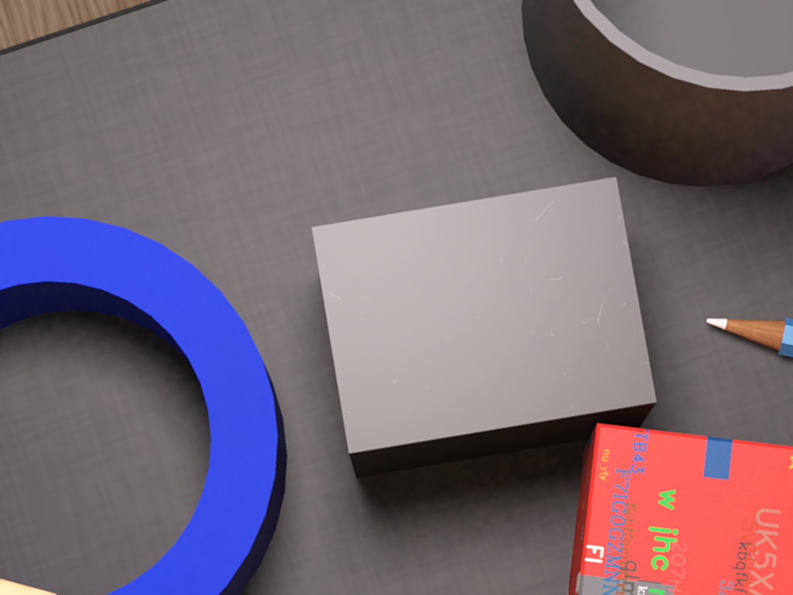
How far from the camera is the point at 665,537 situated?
0.687 m

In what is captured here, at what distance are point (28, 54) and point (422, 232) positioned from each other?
132 mm

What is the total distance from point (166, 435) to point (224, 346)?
5.3cm

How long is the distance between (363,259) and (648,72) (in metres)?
0.083

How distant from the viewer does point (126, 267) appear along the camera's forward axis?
0.712 m

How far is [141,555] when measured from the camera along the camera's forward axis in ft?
2.462

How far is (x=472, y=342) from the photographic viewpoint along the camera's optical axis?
0.692 m

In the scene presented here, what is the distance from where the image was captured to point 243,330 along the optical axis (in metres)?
0.710

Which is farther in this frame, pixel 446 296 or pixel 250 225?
pixel 250 225

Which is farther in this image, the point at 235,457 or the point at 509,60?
the point at 509,60

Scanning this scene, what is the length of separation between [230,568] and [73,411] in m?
0.077

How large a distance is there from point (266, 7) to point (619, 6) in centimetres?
8.9

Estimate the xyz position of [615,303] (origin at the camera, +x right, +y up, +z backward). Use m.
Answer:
(0.050, -0.001, -0.693)

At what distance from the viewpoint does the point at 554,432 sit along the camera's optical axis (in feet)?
2.365

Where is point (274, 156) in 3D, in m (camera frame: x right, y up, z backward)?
(-0.031, 0.035, -0.765)

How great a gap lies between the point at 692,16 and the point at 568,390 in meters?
0.123

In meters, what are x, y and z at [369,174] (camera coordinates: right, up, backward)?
(-0.007, 0.031, -0.764)

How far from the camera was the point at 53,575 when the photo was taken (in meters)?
0.750

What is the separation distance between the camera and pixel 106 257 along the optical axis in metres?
0.713

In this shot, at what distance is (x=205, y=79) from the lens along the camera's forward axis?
768mm
